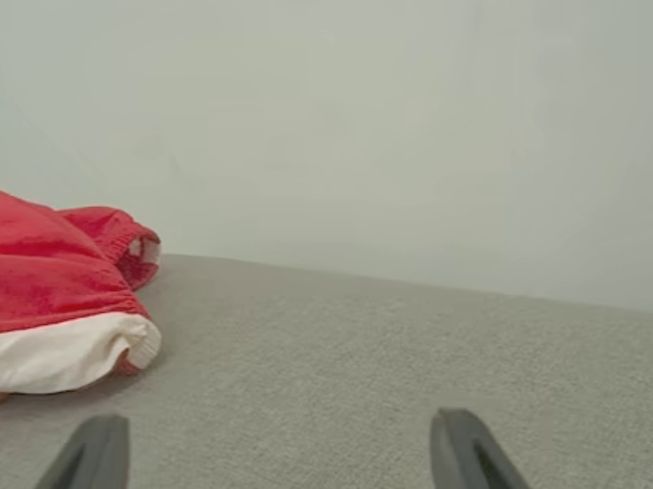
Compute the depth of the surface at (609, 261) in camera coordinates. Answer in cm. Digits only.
55.9
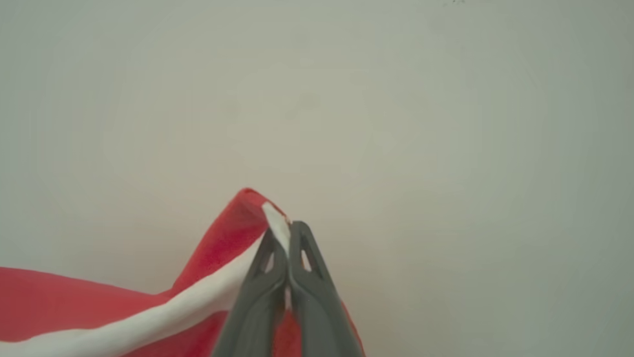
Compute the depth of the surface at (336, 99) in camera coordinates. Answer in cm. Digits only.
26.3
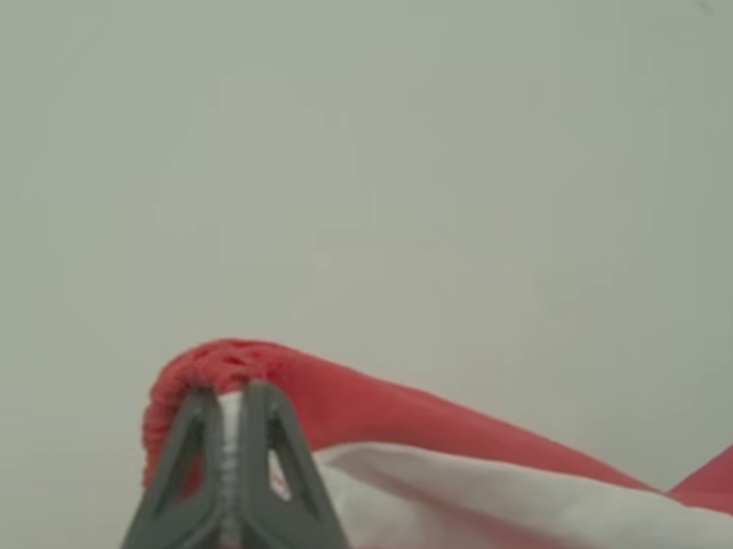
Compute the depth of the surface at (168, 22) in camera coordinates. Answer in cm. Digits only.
33.9
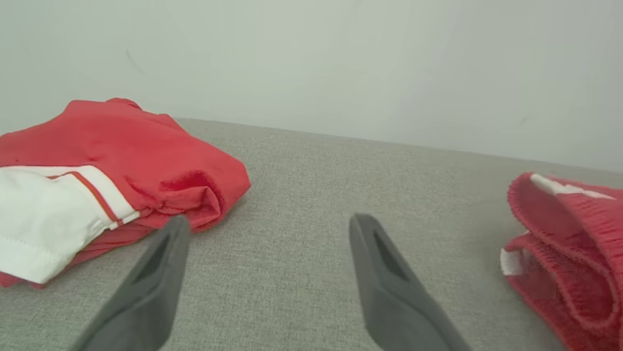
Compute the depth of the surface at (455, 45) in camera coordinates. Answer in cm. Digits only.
57.9
